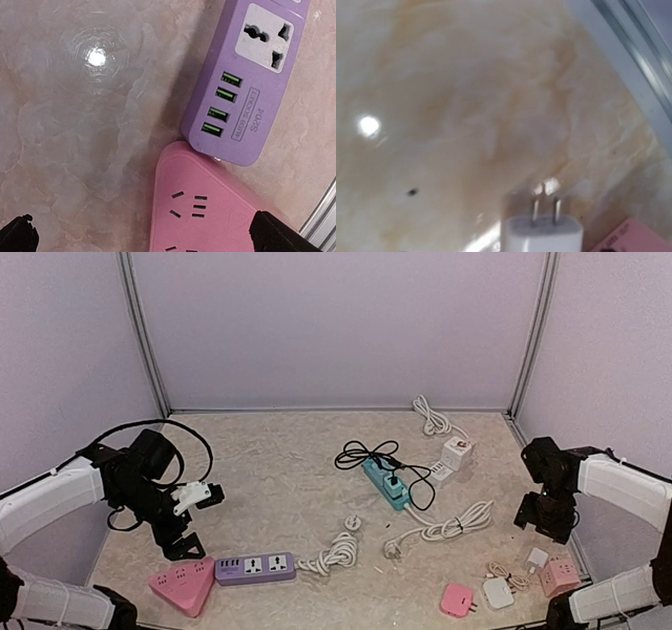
Operator: If the end effector travels 200 millimeters straight along where it's pointed, does it stop short of the purple power strip @ x=255, y=51? True or false?
Robot: False
Operator: How far are you from the socket @ x=212, y=220? Measure from the fingertips.
Robot: 74 millimeters
Operator: Which direction and how far sideways to align the fingertips with the purple power strip @ x=255, y=51?
Robot: 69 millimeters to the right
Operator: Where is the purple power strip @ x=255, y=51 vertically relative to where my hand is pointing, in the wrist camera image?
Robot: 52 millimeters up
